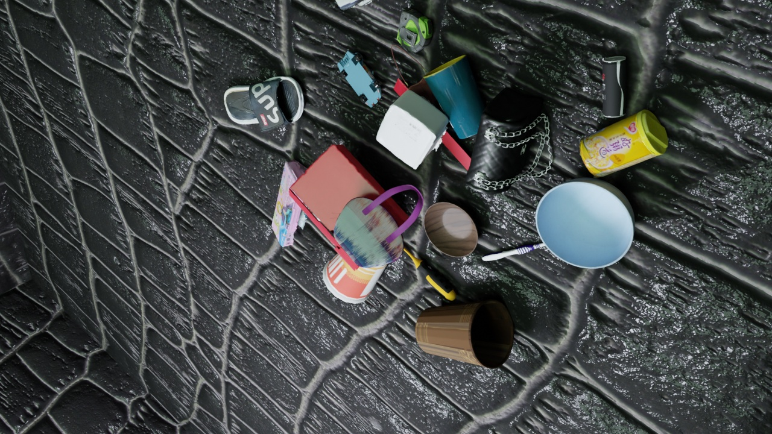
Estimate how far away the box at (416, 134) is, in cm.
95.9
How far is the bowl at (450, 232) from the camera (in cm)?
107.8
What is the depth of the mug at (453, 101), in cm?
92.4
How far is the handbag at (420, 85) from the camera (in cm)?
96.0
